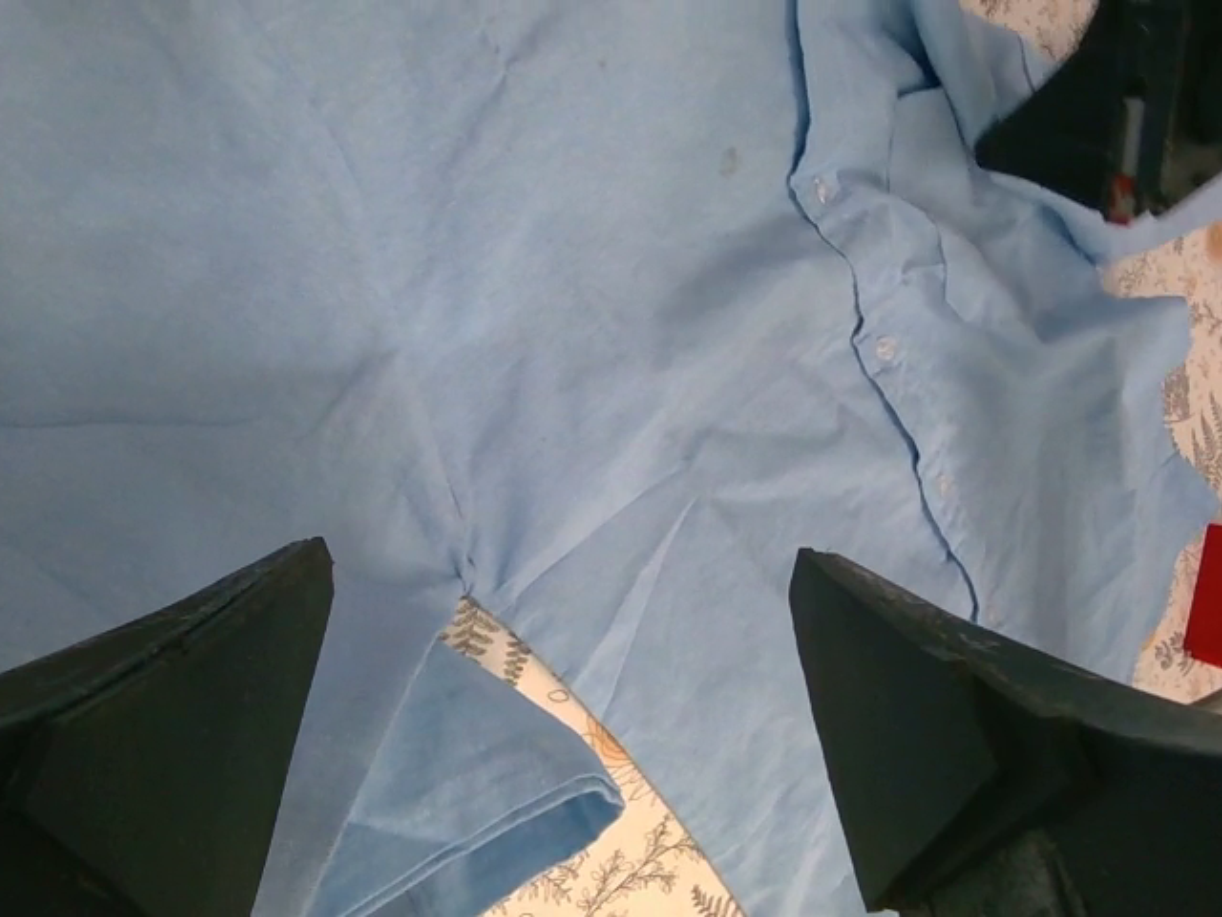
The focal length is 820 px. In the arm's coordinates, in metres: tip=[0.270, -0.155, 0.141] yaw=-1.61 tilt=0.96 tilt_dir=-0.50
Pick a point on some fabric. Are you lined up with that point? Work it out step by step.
Fabric: pixel (554, 297)
Going straight down, the gripper lands at: (343, 509)
Gap right in the image ~ 0.074 m
Gap up in the image ~ 0.071 m
Image right, in the arm's axes = (cos(yaw), sin(yaw)) = (cos(-1.61), sin(-1.61)) = (-0.039, -0.999)
Image up, in the arm's axes = (-sin(yaw), cos(yaw)) = (0.999, -0.039)
Move = gap right * image right + gap up * image up = 0.074 * (-0.039, -0.999) + 0.071 * (0.999, -0.039) = (0.068, -0.077) m
Goal = tip + move = (0.270, -0.155) + (0.068, -0.077) = (0.338, -0.232) m
Length of the move = sqrt(0.068**2 + (-0.077)**2) = 0.103 m
Lined up (within 0.02 m)? 0.103 >= 0.02, so no
